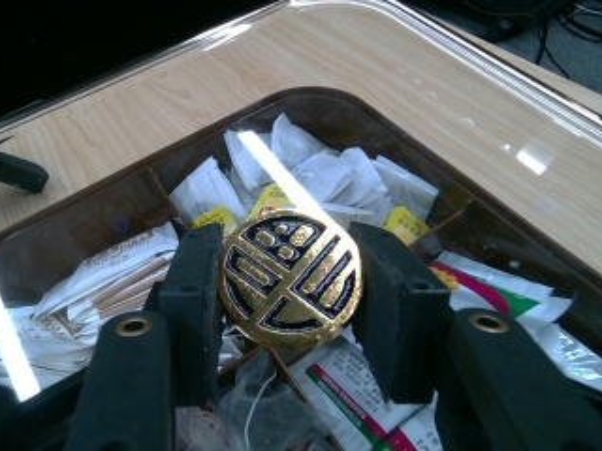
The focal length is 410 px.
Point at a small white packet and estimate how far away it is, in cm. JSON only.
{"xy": [204, 192], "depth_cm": 24.2}
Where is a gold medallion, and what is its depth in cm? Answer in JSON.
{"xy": [290, 267], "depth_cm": 8.8}
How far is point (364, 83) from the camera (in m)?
0.352
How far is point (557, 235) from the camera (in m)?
0.250
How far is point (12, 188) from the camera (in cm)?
32.3
